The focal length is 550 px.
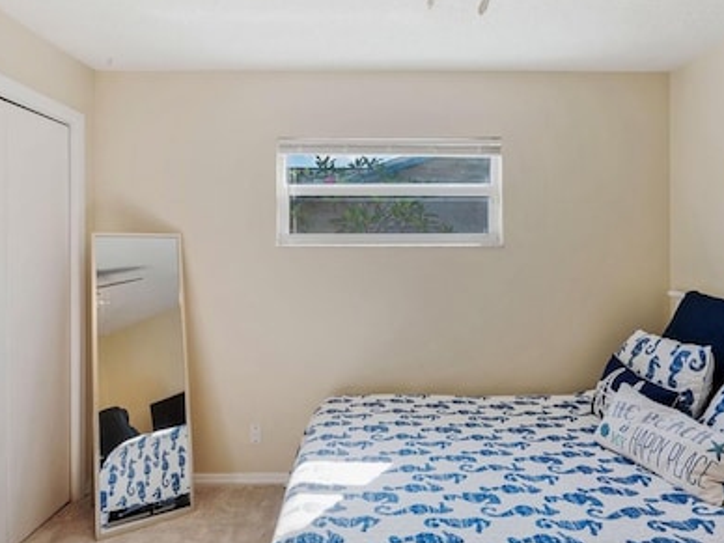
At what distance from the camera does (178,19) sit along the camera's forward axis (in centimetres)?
225

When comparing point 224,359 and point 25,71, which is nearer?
point 25,71

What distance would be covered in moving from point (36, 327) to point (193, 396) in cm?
88

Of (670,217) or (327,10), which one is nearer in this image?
(327,10)

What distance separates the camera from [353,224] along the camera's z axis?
309 cm

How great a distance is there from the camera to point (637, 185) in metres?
3.00

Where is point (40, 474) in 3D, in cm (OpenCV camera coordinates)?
(-151, 95, 261)

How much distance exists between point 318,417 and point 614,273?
1791 millimetres

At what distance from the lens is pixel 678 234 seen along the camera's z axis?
2960 millimetres

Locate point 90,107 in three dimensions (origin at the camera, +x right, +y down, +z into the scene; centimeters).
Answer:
(-148, -90, 293)

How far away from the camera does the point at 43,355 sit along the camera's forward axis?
8.55 feet

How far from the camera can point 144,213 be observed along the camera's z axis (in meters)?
2.98

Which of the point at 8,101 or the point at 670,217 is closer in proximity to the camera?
the point at 8,101

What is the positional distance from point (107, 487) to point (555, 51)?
2.98m

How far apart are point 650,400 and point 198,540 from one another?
2.03 metres

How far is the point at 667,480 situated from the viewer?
1862mm

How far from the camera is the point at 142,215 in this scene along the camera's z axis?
2980mm

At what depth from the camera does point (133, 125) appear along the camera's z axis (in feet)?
9.73

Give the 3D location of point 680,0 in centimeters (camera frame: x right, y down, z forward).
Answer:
(125, -106, 208)

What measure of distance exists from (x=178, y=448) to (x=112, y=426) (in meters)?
0.34

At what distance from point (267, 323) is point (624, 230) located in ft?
6.69
